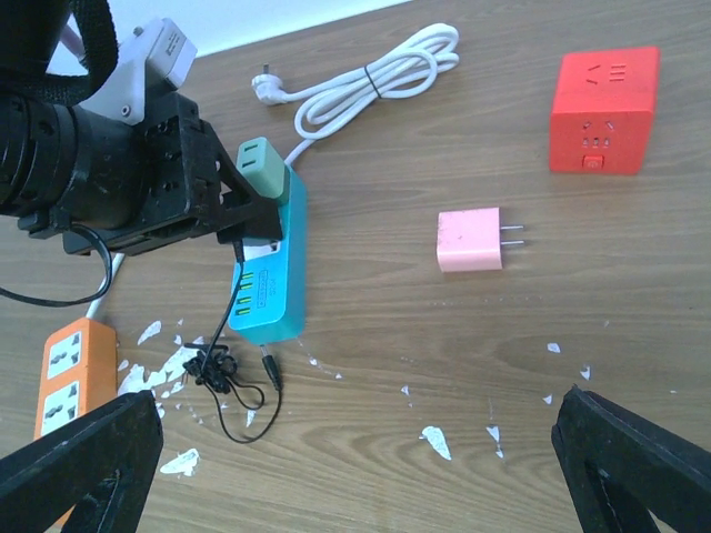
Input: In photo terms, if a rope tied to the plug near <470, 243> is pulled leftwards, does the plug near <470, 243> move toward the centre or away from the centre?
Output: toward the centre
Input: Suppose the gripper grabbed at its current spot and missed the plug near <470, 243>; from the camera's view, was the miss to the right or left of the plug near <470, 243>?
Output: left
